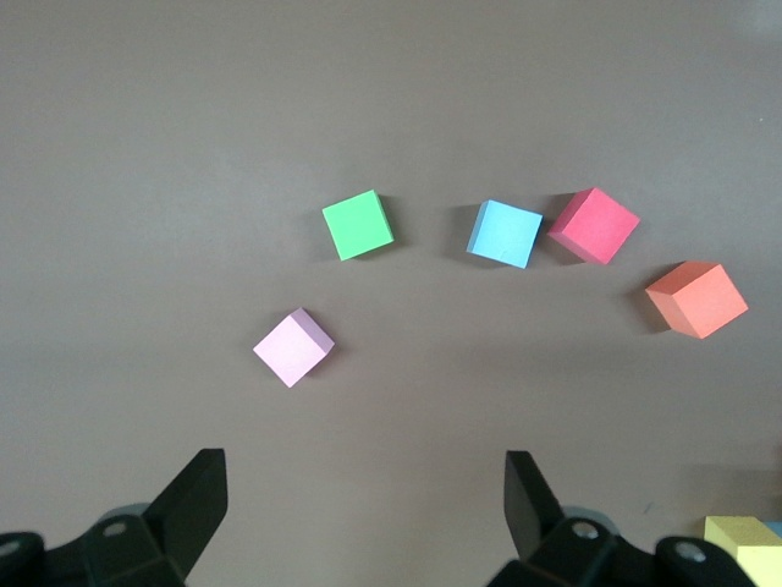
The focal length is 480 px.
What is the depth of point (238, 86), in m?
0.558
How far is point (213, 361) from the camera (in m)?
0.602
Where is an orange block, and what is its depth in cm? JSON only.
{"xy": [697, 299], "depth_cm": 51.2}
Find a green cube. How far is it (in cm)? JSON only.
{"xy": [357, 220], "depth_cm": 51.4}
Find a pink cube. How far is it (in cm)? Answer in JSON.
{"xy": [593, 226], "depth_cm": 50.8}
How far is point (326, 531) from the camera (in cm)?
62.5
